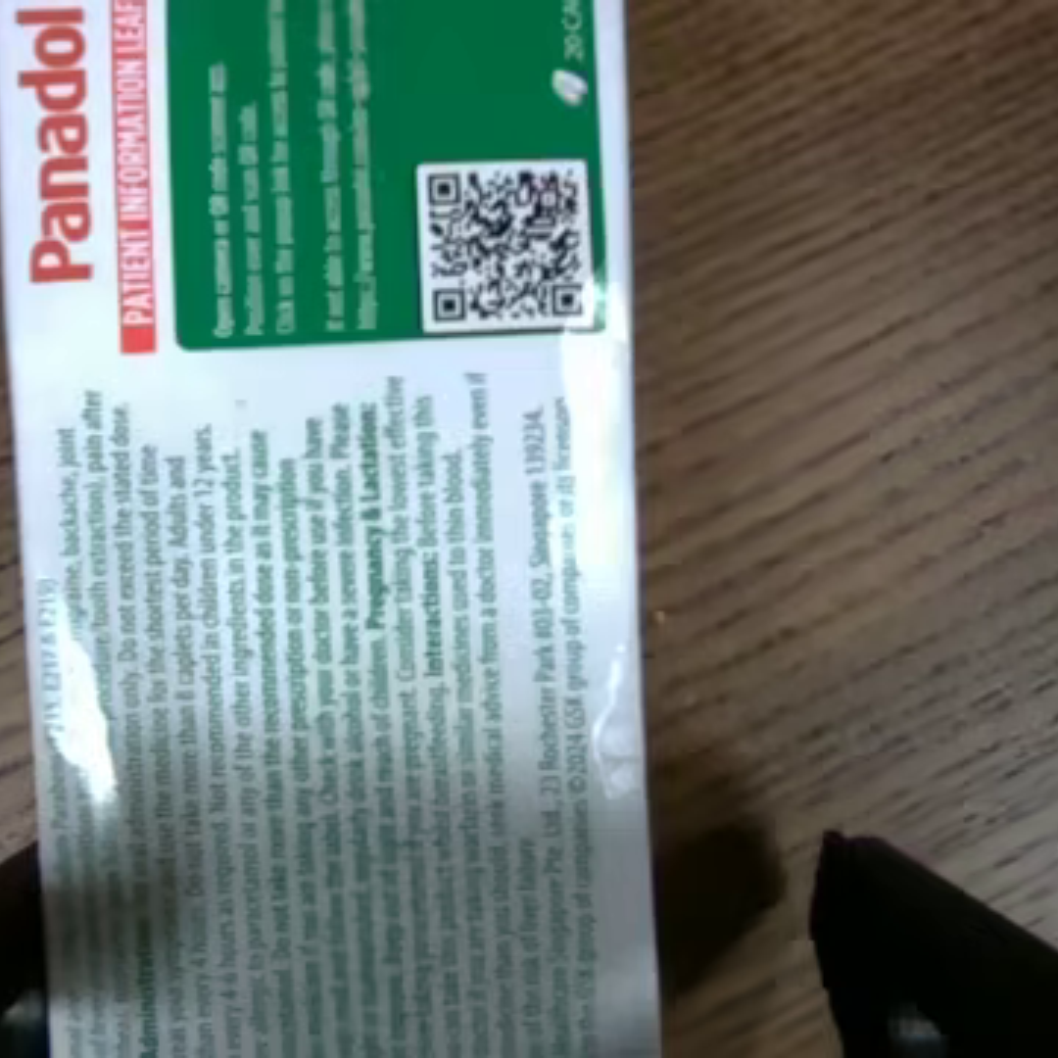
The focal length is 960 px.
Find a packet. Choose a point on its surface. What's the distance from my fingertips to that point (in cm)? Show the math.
Where the fingertips would meet: at (482, 875), depth ≈ 9.5 cm
Packet: at (312, 177), depth ≈ 7.5 cm
Ahead = object depth - fingertip depth = 7.5 - 9.5 = -2.0 cm
Right of the fingertips ≈ -1.3 cm
Down from the fingertips ≈ -6.2 cm
Distance = √(ahead² + right² + down²) = √((-2.0)² + (-1.3)² + (-6.2)²) = 6.6 cm
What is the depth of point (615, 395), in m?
0.076
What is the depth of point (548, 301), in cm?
7.6
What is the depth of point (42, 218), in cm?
7.4
